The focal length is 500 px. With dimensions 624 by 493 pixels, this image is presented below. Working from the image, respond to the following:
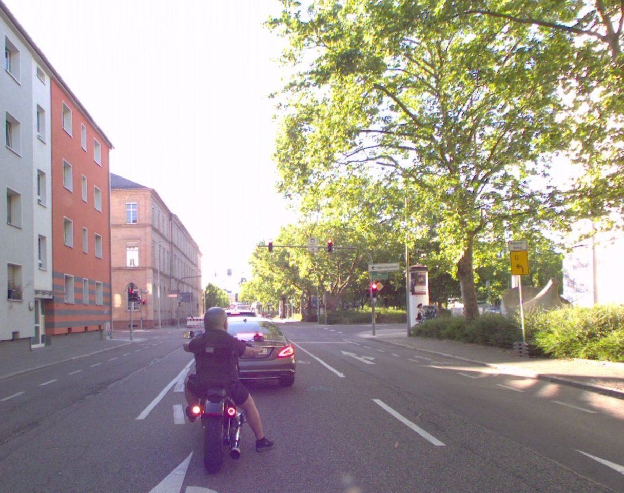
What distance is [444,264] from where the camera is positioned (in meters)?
22.4

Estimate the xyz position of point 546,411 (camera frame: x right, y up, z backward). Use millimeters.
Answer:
(3442, -2483, -7835)

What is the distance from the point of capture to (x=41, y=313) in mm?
20211

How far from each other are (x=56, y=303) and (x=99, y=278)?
274 inches

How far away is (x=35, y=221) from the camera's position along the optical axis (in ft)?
63.5

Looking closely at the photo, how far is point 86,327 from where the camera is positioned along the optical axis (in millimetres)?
25139

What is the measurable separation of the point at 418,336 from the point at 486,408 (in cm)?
1850

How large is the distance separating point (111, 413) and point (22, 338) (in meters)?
13.3

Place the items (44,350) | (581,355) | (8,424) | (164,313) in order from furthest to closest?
(164,313), (44,350), (581,355), (8,424)

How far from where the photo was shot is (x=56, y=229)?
21.4 m

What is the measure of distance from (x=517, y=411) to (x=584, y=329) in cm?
746

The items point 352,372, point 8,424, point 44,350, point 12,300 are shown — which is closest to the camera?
point 8,424

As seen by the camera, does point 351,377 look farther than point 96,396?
Yes

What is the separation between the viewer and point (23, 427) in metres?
6.33

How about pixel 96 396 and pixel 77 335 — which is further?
pixel 77 335

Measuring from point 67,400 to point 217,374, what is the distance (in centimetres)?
540

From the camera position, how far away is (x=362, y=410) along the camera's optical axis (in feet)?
25.0

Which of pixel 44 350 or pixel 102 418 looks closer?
pixel 102 418

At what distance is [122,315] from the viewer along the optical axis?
4590 cm

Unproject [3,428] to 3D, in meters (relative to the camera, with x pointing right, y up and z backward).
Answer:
(-4.36, -2.52, -6.21)

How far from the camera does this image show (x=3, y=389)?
9.77 m

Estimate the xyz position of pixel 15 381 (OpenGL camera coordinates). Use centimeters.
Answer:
(-731, -324, -1101)

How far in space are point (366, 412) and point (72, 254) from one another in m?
20.5
